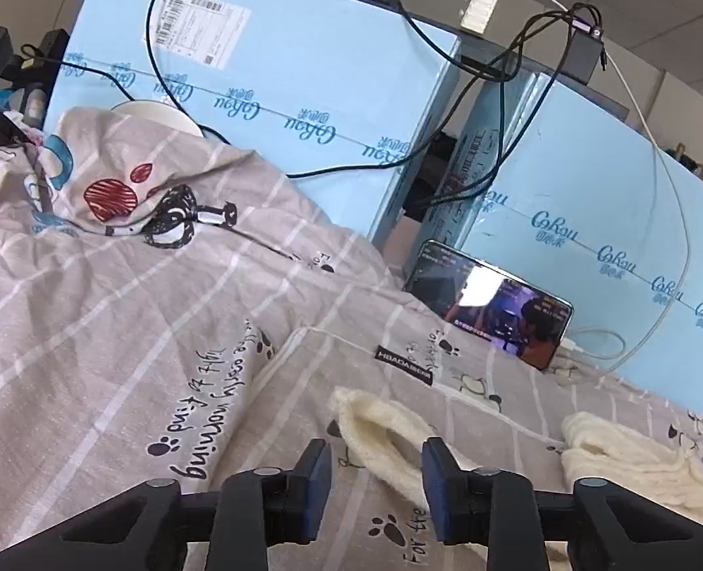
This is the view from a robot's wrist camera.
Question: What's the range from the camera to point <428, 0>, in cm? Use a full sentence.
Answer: From the lens, point <428, 0> is about 352.4 centimeters away.

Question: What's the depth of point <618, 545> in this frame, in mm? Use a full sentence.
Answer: Seen from the camera, point <618, 545> lies at a depth of 61 millimeters.

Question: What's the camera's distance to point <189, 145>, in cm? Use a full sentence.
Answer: Point <189, 145> has a depth from the camera of 41.1 centimeters.

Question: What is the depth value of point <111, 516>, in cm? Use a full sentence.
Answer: From where the picture was taken, point <111, 516> is about 7.5 centimeters away.

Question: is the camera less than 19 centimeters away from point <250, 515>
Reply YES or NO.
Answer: YES

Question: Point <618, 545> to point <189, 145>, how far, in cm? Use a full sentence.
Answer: Point <618, 545> and point <189, 145> are 43.1 centimeters apart.

